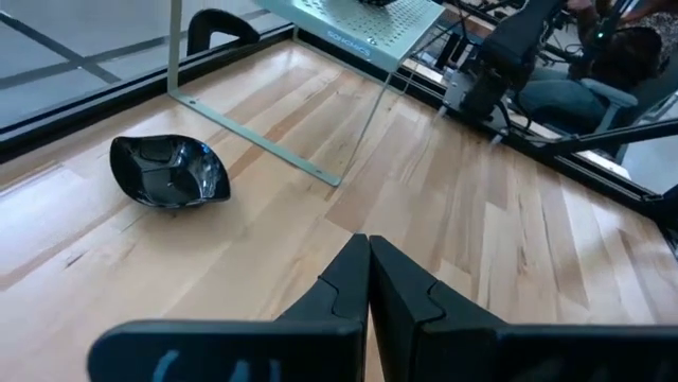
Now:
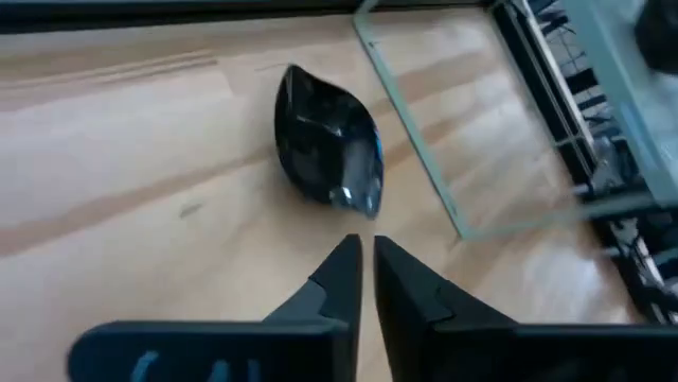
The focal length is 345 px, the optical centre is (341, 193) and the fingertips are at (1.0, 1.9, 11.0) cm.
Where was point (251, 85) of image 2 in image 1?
[97, 167]
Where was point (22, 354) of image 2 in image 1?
out of view
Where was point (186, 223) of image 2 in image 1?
[72, 270]
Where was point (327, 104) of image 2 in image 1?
[168, 152]
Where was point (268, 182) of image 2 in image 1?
[136, 218]
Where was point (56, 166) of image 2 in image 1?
out of view
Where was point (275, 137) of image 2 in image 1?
[122, 189]
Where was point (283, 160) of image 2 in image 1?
[141, 200]
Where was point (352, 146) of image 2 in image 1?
[193, 165]
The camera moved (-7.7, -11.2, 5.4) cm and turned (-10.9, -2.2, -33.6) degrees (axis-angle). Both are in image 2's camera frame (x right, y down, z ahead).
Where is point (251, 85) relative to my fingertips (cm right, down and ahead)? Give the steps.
Same point in image 1: (97, 167)
Lens distortion: small
With the camera's turn undone = (97, 167) rotated by (10.9, 2.2, 33.6) degrees = (176, -31)
Disparity in y = -31 - 85 = -116 px
Pixels from centre = -31 - 193 = -224 px
Depth = (focal length * move down - pixels from centre * move ahead) / disparity = (345 * (-11.2) - (-224) * 5.4) / (-116) = (-3864 - (-1209.6)) / (-116) = -2654.4 / (-116) = 22.9 cm
Right of the camera = (x - centre x) * depth / focal length = (251 - 341) * 22.9 / 345 = -6.0 cm
Down from the camera = (y - centre y) * depth / focal length = (85 - 193) * 22.9 / 345 = -7.2 cm
Offset = (right, down, depth) - fingertips = (-6.0, -7.2, 22.9) - (1.0, 1.9, 11.0) = (-7.0, -9.1, 11.9) cm
Between the fingers? no
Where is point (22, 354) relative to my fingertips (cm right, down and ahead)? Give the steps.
Same point in image 1: out of view, so can't triangulate
Depth ~ 13.0 cm
Right of the camera = (x - centre x) * depth / focal length = (22 - 341) * 13.0 / 345 = -12.0 cm
Down from the camera = (y - centre y) * depth / focal length = (354 - 193) * 13.0 / 345 = 6.1 cm
Offset = (right, down, depth) - fingertips = (-12.0, 6.1, 13.0) - (1.0, 1.9, 11.0) = (-13.0, 4.2, 2.0) cm
Between the fingers? no
